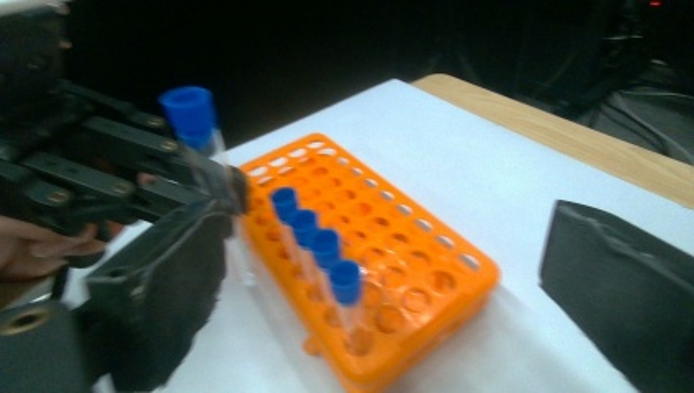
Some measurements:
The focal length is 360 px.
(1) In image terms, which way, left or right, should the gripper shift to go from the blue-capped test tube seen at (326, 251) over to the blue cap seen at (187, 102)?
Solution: Left.
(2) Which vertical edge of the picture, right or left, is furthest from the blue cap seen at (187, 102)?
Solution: Right.
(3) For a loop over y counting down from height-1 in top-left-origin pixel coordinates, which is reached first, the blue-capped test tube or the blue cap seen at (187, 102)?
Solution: The blue-capped test tube.
